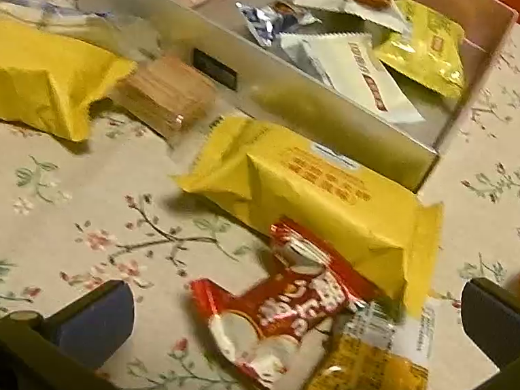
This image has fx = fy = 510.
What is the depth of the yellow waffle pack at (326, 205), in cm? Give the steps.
Actual size ~ 11.2 cm
Edges: (206, 140), (433, 264)
Size in the image = sqrt((433 - 206)**2 + (264 - 140)**2) = 259 px
Depth = focal length * actual size / size in the image = 510 * 11.2 / 259 = 22.1 cm
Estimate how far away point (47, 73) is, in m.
0.224
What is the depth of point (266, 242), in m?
0.229
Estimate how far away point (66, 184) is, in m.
0.227
